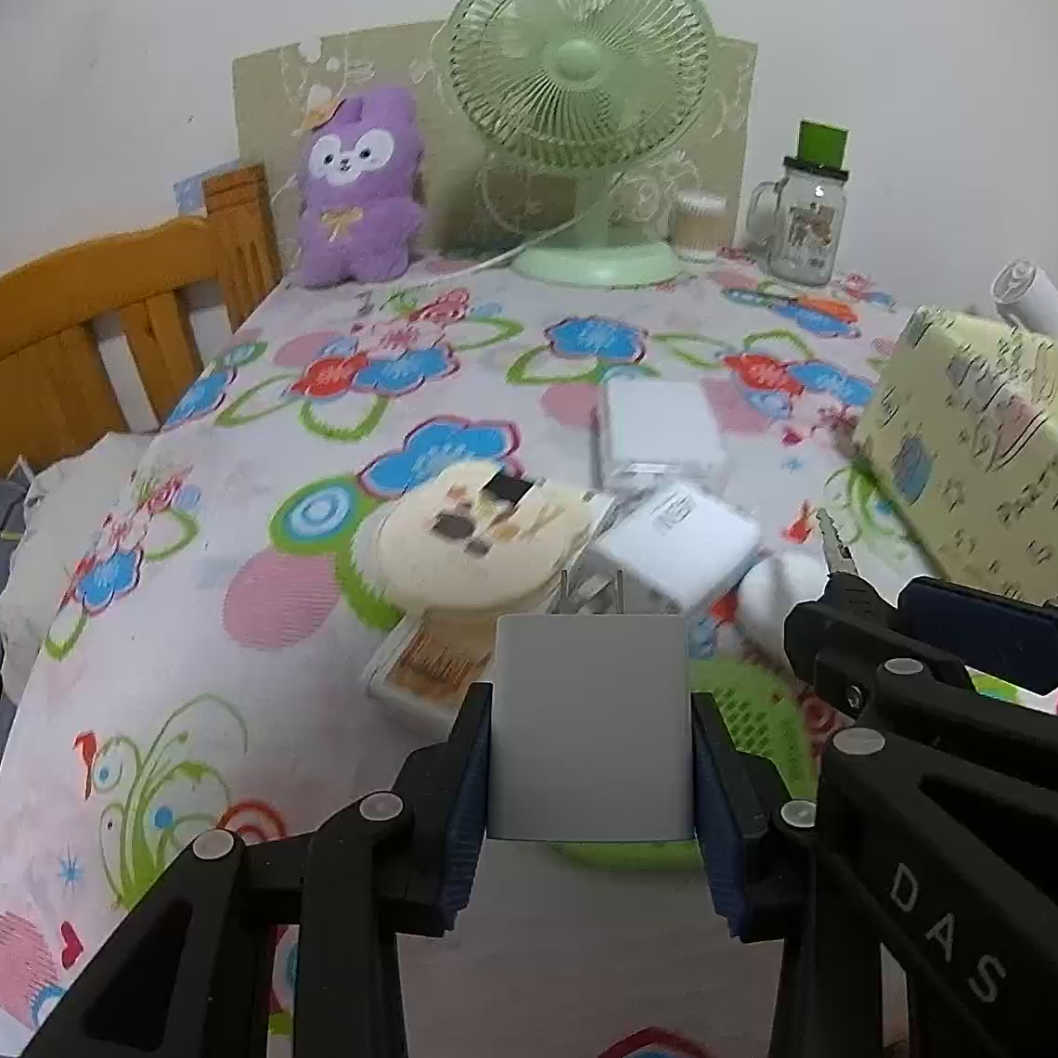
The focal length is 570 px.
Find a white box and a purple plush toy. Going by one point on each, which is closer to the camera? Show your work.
White box: at (660, 431), depth ≈ 25.8 cm
Purple plush toy: at (360, 212), depth ≈ 44.7 cm
Compare the depths: 25.8 < 44.7
Closer: white box
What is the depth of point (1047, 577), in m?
0.17
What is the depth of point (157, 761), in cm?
15.7
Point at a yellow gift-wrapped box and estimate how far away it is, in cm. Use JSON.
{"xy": [1036, 477], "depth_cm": 16.8}
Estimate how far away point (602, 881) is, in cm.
14.7
